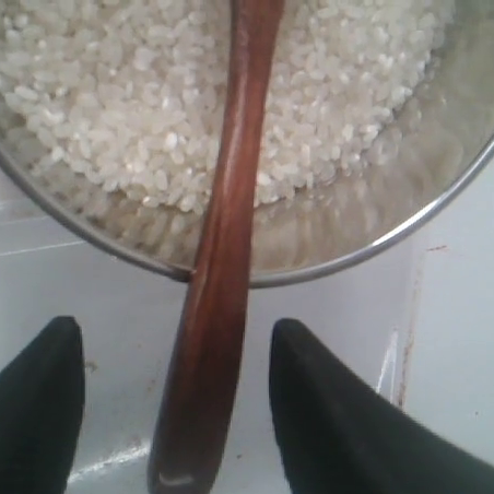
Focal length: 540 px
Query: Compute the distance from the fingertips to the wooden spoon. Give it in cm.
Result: ~0.6 centimetres
